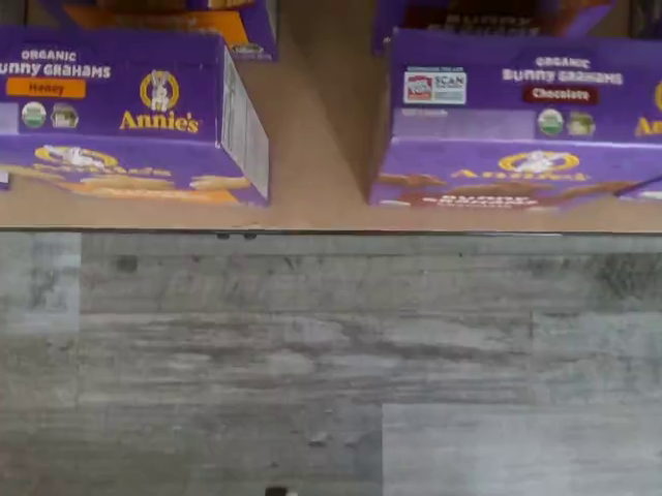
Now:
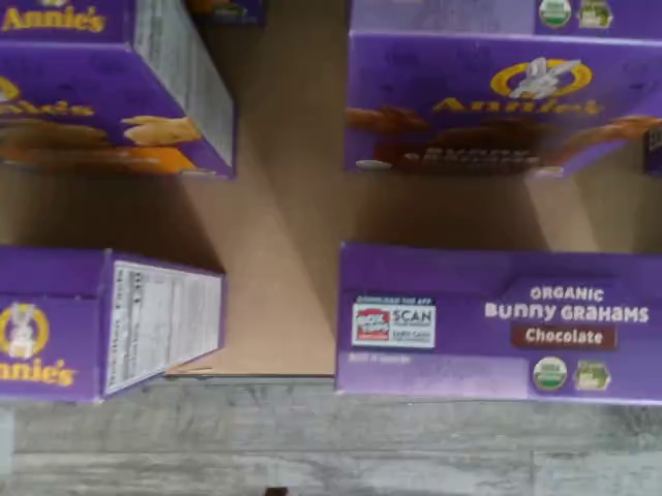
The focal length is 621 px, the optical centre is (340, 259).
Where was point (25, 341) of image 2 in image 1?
[162, 98]
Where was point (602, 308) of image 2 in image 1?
[588, 73]
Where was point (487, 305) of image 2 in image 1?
[505, 71]
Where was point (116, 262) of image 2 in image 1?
[225, 47]
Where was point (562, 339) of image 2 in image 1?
[559, 96]
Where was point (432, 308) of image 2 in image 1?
[464, 74]
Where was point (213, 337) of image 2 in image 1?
[265, 187]
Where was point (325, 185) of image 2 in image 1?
[356, 67]
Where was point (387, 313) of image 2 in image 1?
[430, 79]
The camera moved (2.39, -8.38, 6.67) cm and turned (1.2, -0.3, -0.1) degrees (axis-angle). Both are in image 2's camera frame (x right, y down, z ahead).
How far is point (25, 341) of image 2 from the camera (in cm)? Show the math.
In image 1: (162, 98)
Lens distortion: small
Without the rotation = (162, 98) rotated by (-1.2, 0.3, 0.1) degrees = (167, 112)
Parallax in y = 112 - 341 = -229 px
Pixels from centre = 112 - 259 = -147 px
Depth = (focal length * move down - pixels from centre * move ahead) / parallax = (621 * (-8.38) - (-147) * 6.67) / (-229) = (-5203.98 - (-980.49)) / (-229) = -4223.49 / (-229) = 18.4 cm
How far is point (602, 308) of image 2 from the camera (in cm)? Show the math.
In image 1: (588, 73)
Lens distortion: small
Without the rotation = (588, 73) rotated by (-1.2, 0.3, 0.1) degrees = (591, 87)
Parallax in y = 87 - 308 = -221 px
Pixels from centre = 87 - 259 = -172 px
Depth = (focal length * move down - pixels from centre * move ahead) / parallax = (621 * (-8.38) - (-172) * 6.67) / (-221) = (-5203.98 - (-1147.24)) / (-221) = -4056.74 / (-221) = 18.4 cm
